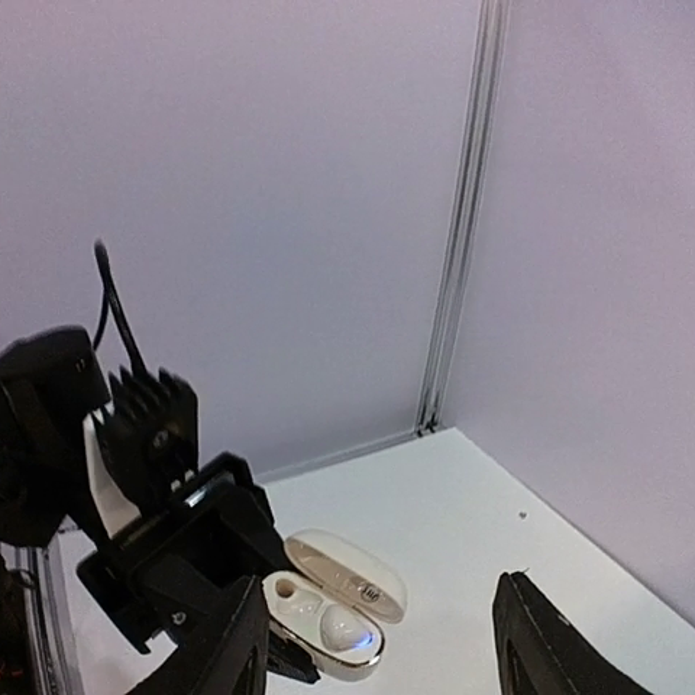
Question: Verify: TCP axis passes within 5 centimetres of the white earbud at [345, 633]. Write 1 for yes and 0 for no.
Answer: 0

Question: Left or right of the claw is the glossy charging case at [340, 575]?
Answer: Left.

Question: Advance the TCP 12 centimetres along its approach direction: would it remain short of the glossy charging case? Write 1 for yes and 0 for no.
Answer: 0

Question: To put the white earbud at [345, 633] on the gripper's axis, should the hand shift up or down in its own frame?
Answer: Down.

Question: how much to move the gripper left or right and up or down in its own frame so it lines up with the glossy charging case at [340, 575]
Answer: Left: 1.3 centimetres / down: 6.2 centimetres.

